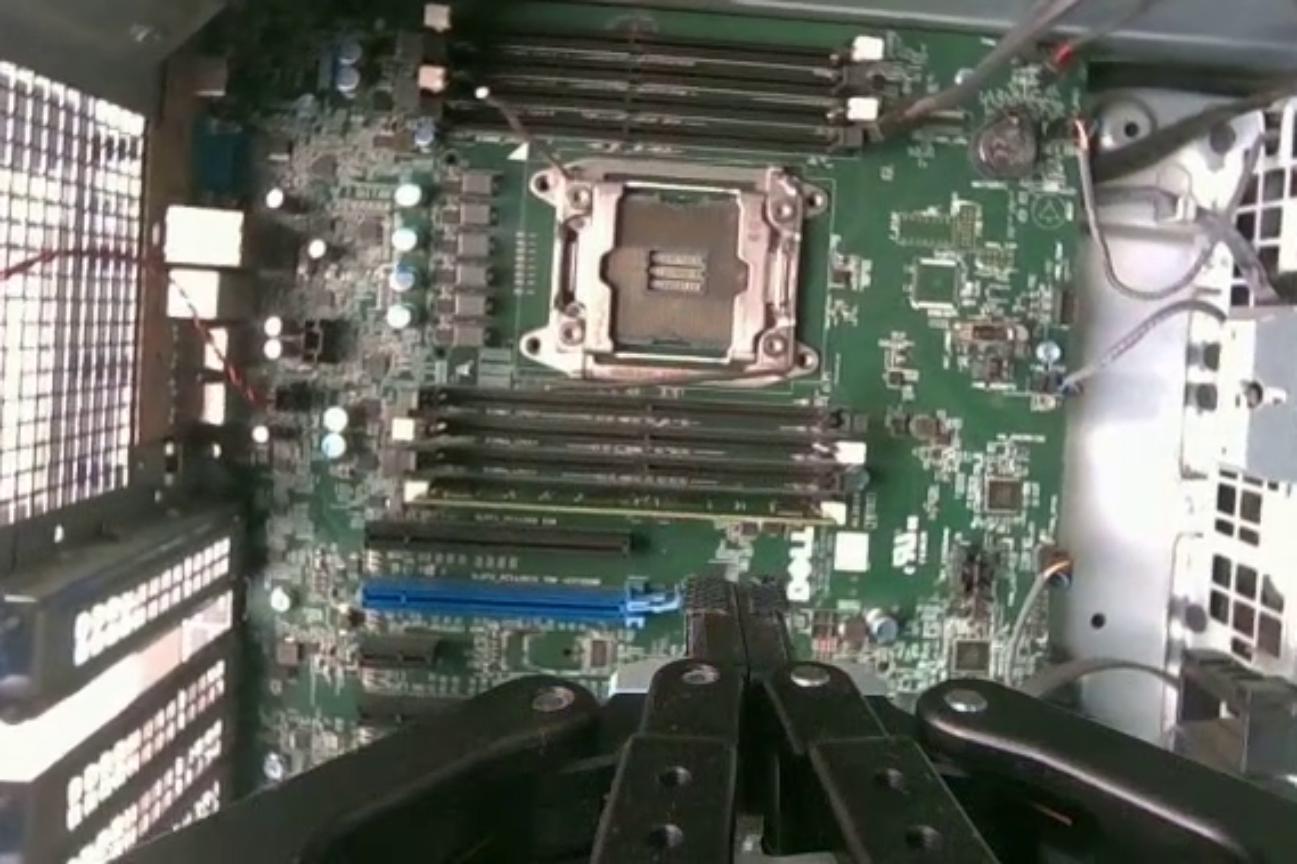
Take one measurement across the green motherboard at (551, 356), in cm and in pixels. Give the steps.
True size: about 28.4 cm
Endpoints: (264, 386), (1071, 302)
Size in pixels = sqrt((1071 - 264)^2 + (386 - 302)^2) = 811 px
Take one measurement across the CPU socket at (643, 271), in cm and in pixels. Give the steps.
True size: about 8.4 cm
Endpoints: (553, 267), (797, 278)
Size in pixels = sqrt((797 - 553)^2 + (278 - 267)^2) = 244 px
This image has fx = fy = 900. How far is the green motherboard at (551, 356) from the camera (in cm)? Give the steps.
Distance from the camera = focal length * true size / size in pixels = 900 * 28.4 / 811 = 31.5 cm
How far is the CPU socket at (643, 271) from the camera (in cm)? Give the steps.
Distance from the camera = focal length * true size / size in pixels = 900 * 8.4 / 244 = 31.0 cm
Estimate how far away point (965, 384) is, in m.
0.320
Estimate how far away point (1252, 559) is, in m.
0.312
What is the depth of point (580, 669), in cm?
31.5
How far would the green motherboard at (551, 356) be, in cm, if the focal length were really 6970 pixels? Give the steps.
Distance from the camera = focal length * true size / size in pixels = 6970 * 28.4 / 811 = 244.1 cm
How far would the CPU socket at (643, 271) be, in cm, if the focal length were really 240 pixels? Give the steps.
Distance from the camera = focal length * true size / size in pixels = 240 * 8.4 / 244 = 8.3 cm
